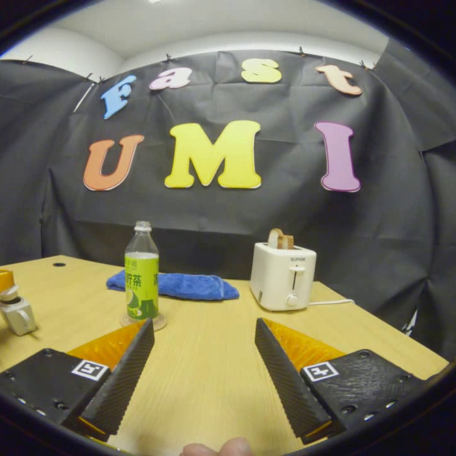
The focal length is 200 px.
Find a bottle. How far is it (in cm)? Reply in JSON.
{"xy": [143, 251], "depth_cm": 33.2}
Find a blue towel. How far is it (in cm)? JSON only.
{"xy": [179, 285], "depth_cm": 55.5}
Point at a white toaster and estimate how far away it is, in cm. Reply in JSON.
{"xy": [284, 266], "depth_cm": 41.3}
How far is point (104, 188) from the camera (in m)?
0.774
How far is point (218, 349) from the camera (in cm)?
28.1
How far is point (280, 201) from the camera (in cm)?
62.5
